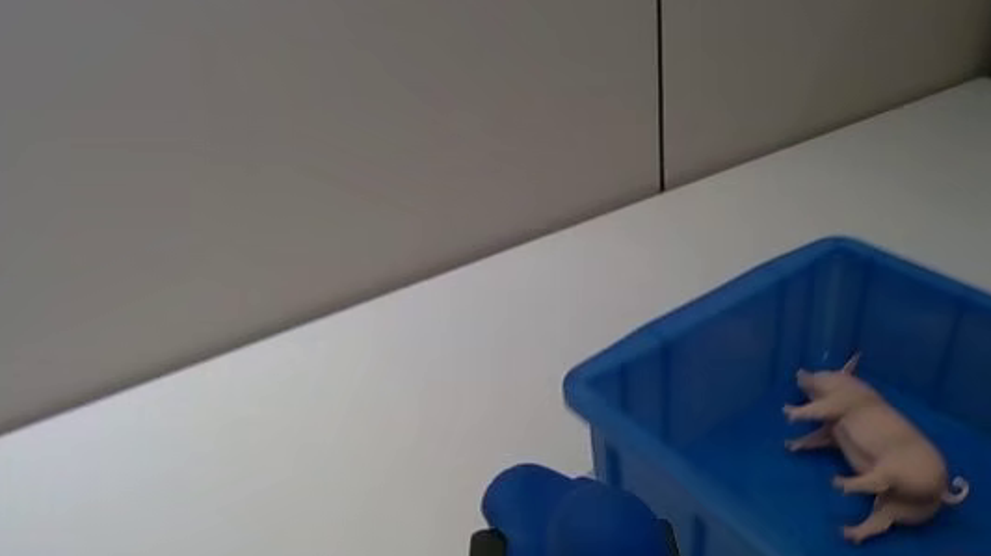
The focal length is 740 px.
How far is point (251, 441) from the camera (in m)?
0.368
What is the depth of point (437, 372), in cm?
40.8
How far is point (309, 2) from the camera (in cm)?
40.3
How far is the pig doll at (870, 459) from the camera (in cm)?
32.5
